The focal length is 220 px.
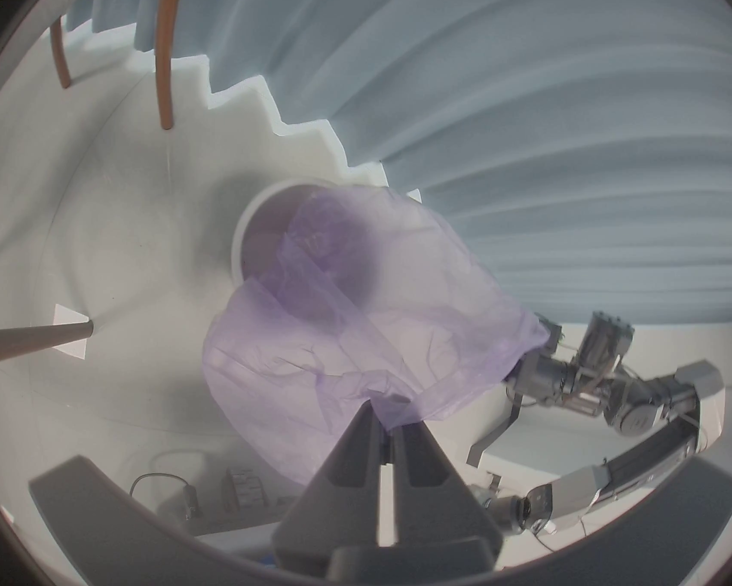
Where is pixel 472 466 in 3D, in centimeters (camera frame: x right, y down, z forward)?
(77.0, 131.0, 129.6)

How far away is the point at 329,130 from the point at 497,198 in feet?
1.693

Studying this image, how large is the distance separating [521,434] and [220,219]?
2.379m

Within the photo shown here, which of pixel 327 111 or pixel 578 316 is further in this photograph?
pixel 578 316

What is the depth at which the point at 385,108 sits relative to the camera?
381 mm

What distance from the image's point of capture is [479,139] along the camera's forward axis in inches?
15.75

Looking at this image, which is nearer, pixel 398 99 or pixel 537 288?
pixel 398 99

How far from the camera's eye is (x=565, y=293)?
1042 millimetres

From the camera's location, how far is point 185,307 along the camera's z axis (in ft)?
1.168

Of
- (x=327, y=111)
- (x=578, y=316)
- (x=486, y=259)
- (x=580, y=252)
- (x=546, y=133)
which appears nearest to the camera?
(x=546, y=133)

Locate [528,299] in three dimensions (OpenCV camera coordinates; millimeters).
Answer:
(1153, 57, 1346)

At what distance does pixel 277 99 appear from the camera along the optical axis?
1.239 ft

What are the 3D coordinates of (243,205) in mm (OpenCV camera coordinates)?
(-263, -182, 420)

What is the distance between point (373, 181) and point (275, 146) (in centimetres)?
31.7

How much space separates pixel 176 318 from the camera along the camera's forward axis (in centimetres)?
34.5

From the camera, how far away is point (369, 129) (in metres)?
0.436

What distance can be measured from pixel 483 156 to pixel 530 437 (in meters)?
2.108

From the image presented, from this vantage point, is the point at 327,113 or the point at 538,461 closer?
the point at 327,113

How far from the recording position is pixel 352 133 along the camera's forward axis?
0.470m

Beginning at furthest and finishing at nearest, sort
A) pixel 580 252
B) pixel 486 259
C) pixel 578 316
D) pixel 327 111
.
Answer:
pixel 578 316 → pixel 486 259 → pixel 580 252 → pixel 327 111

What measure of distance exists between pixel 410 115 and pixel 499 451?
75.82 inches

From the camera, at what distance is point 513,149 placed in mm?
365

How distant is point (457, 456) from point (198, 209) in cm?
165.9
